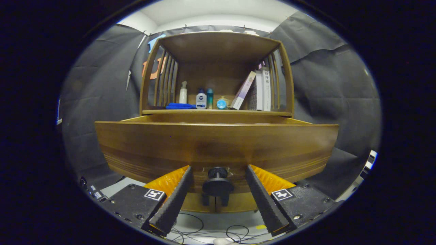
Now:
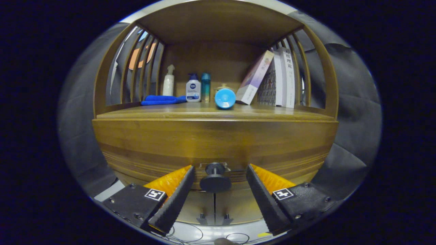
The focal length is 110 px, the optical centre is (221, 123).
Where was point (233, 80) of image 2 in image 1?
[229, 93]
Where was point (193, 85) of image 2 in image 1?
[201, 97]
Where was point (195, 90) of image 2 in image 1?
[202, 100]
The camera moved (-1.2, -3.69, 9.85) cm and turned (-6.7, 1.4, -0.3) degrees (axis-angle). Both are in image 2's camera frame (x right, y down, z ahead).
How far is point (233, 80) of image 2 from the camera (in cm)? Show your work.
Match in image 1: (229, 93)
Lens distortion: too large to triangulate
Depth ≈ 51.2 cm
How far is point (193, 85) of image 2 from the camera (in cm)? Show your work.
Match in image 1: (201, 97)
Lens distortion: too large to triangulate
Depth ≈ 45.5 cm
